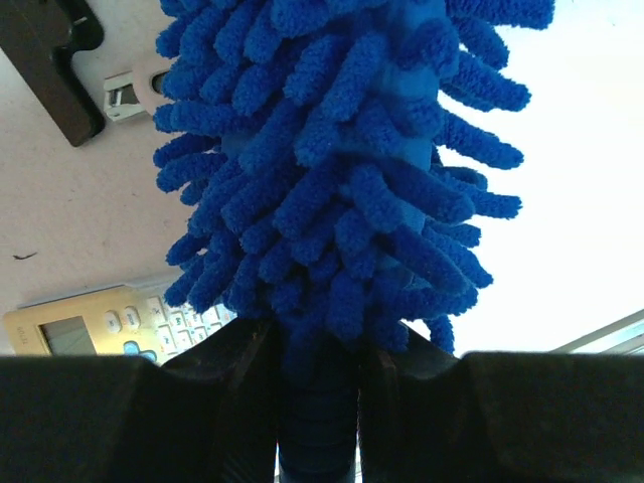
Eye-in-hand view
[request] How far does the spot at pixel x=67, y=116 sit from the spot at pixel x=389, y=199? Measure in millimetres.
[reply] It's about 174 millimetres.
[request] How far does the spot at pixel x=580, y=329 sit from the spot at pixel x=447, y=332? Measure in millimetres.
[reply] It's about 179 millimetres.
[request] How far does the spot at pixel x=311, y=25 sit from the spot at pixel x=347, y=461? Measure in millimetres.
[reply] It's about 107 millimetres.
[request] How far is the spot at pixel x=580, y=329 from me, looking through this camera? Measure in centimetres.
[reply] Around 24 centimetres.
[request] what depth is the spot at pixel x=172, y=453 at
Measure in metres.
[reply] The depth is 0.04 metres.
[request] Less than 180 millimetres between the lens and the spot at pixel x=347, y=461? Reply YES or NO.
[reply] YES.
